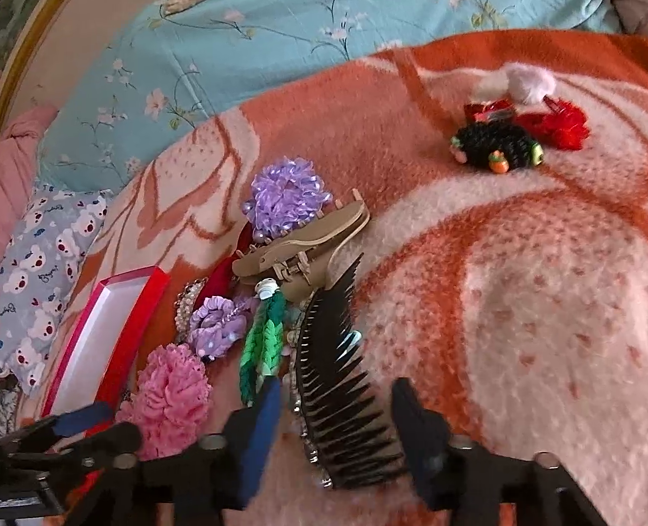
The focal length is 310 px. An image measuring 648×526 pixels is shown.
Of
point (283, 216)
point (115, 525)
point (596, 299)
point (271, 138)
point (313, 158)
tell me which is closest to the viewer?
point (115, 525)

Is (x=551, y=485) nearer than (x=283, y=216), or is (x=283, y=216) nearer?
(x=551, y=485)

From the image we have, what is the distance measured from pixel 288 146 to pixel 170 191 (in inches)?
10.71

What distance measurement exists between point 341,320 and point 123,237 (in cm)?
57.4

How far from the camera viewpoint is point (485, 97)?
0.853 ft

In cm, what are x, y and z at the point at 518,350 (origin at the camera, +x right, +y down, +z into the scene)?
(8.7, 3.7, 11.3)

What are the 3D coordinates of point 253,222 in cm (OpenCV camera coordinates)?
(-6.2, -3.6, 26.3)

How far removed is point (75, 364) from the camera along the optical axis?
1.164ft

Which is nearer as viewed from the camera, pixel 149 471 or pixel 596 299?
pixel 149 471

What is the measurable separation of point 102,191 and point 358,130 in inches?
28.75

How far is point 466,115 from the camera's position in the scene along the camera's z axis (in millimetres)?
235

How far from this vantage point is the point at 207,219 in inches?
16.39

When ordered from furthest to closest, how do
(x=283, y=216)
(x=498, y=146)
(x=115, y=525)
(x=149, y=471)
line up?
1. (x=283, y=216)
2. (x=498, y=146)
3. (x=149, y=471)
4. (x=115, y=525)

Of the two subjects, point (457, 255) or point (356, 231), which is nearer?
point (457, 255)

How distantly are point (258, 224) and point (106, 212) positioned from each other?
2.264ft

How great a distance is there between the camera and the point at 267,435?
3.53 inches

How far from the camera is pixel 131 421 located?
151 mm

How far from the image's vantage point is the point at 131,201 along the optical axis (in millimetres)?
592

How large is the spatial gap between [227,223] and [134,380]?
0.751 ft

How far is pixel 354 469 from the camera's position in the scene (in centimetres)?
9.8

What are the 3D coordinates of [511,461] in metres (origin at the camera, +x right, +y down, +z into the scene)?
(0.053, 0.054, 0.060)

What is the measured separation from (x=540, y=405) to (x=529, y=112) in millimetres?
253

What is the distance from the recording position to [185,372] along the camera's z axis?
0.172 meters
